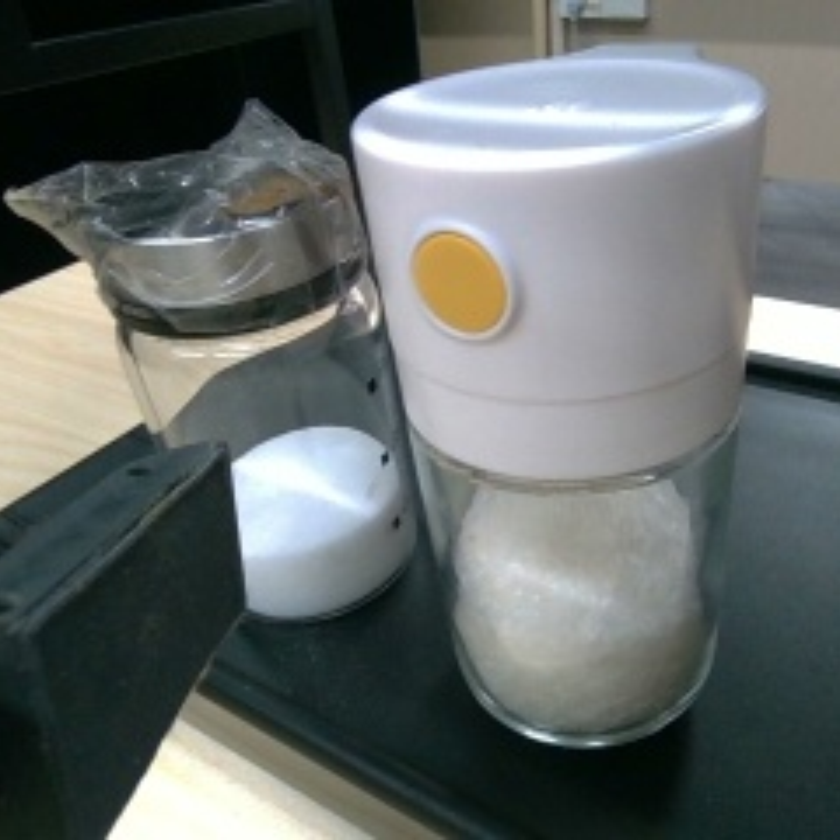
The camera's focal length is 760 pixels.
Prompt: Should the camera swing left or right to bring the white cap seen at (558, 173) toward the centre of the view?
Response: right

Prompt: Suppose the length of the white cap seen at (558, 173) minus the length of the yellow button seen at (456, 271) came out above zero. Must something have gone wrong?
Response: no

